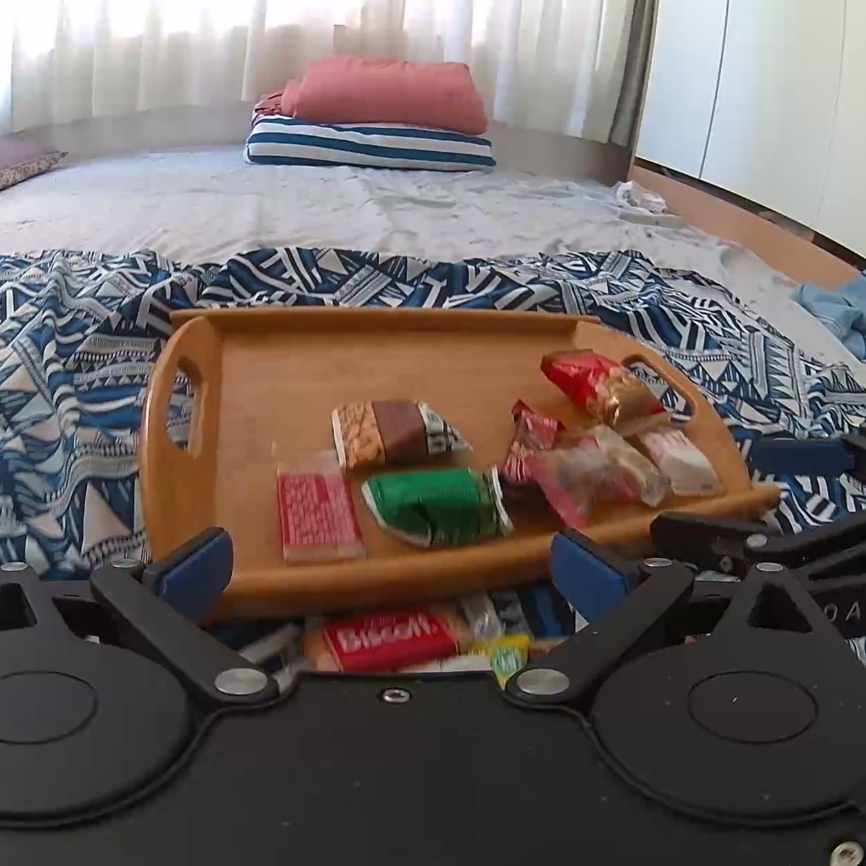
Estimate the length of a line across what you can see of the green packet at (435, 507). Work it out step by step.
Actual span ≈ 5.9 cm
Opposite edges: (371, 511), (501, 503)
Span in the image = √((501 − 371)² + (511 − 503)²) = 130 px
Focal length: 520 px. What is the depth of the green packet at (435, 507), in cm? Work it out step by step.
Depth = focal length × actual span / span in the image = 520 × 5.9 / 130 = 23.6 cm
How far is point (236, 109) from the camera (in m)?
1.309
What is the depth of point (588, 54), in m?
1.359
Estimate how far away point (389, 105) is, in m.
1.133
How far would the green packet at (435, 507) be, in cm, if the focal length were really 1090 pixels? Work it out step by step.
Depth = focal length × actual span / span in the image = 1090 × 5.9 / 130 = 49.5 cm
